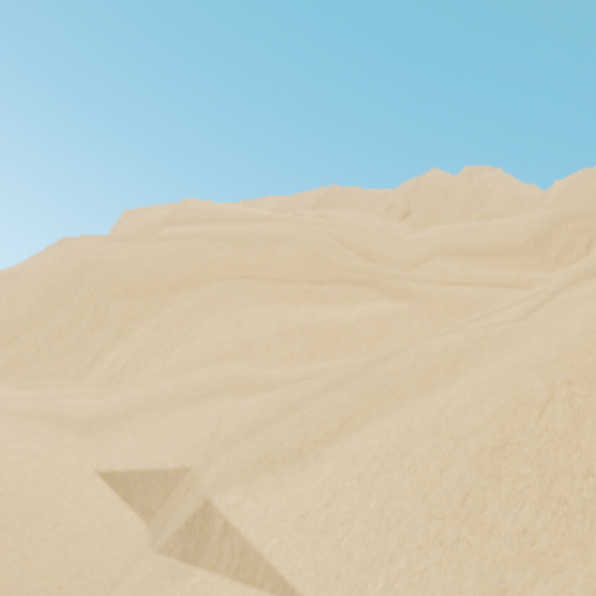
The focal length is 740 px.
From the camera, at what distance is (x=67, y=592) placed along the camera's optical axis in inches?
118

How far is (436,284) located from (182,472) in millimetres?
3488

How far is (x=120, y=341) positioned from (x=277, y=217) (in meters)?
3.04

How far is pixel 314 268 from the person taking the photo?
655cm

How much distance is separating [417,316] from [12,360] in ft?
10.6

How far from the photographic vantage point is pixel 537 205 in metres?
19.9

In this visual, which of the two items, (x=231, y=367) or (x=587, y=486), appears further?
(x=231, y=367)

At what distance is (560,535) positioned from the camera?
1.74m

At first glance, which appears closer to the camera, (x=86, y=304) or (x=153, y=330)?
(x=153, y=330)

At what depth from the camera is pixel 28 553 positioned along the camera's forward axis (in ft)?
10.6

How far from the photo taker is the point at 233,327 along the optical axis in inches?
209

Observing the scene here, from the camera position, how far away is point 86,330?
6072mm

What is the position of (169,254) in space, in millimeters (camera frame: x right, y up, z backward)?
(-1150, 368, -6751)

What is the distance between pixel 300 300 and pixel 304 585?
145 inches

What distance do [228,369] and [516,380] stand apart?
102 inches

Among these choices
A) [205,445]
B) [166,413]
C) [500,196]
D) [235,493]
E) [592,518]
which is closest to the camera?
[592,518]

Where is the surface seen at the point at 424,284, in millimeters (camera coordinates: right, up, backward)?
(1103, 97, -6329)

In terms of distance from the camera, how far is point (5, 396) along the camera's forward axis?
195 inches

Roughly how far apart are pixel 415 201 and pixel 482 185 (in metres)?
2.49

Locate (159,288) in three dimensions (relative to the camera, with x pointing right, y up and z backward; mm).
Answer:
(-1118, 52, -6106)

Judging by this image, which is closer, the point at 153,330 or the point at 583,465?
the point at 583,465

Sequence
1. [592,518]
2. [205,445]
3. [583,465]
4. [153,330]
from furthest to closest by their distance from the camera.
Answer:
[153,330]
[205,445]
[583,465]
[592,518]

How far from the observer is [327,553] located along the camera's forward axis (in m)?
2.16
